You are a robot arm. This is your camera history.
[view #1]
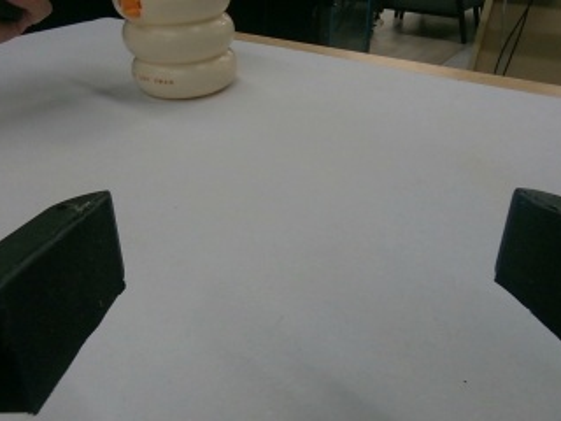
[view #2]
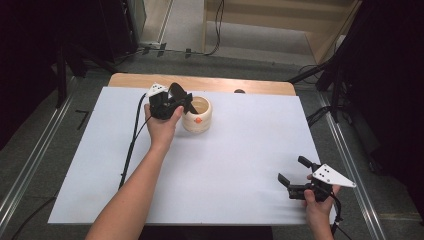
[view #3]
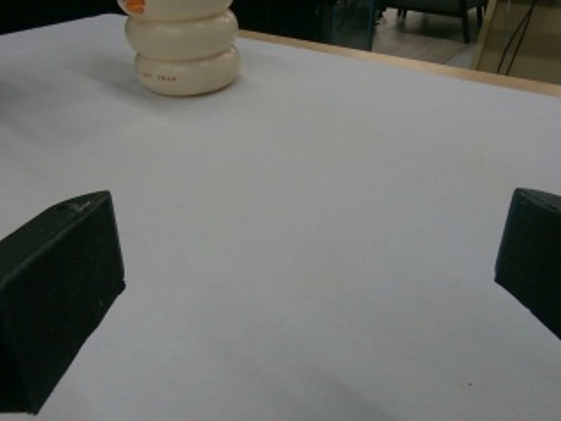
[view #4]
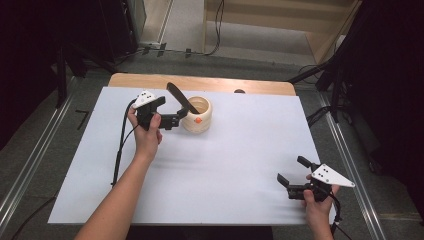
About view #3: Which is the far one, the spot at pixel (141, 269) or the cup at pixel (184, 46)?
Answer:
cup at pixel (184, 46)
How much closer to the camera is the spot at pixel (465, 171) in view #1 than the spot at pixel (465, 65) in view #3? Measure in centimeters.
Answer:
227.3
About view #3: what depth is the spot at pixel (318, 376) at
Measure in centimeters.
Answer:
14.1
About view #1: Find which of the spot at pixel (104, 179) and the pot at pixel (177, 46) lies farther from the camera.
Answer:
pot at pixel (177, 46)
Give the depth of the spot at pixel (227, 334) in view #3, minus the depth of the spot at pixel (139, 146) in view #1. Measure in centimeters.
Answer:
-13.3
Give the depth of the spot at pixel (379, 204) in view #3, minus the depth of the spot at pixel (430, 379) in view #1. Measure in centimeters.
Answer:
8.2
